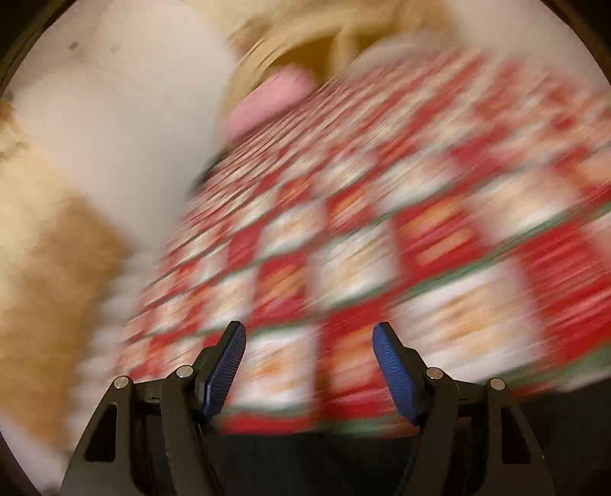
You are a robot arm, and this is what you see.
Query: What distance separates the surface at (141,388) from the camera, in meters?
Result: 0.061 m
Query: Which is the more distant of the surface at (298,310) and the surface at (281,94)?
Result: the surface at (281,94)
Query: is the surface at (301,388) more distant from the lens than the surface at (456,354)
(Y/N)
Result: Y
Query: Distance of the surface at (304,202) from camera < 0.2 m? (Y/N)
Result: N
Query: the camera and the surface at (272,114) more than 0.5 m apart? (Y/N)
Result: Y
